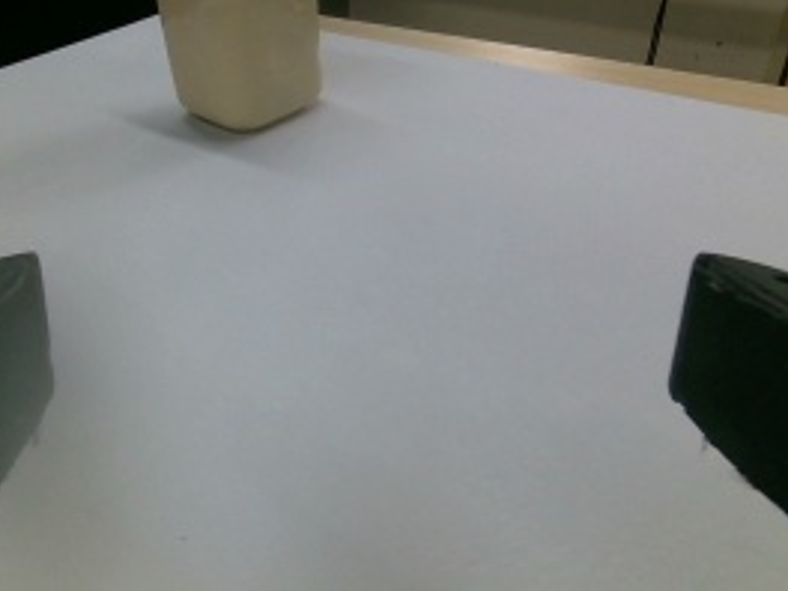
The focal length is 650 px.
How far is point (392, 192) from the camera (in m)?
0.343
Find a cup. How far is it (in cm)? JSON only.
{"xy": [237, 1], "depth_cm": 37.2}
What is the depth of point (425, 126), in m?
0.405
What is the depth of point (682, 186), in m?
0.320
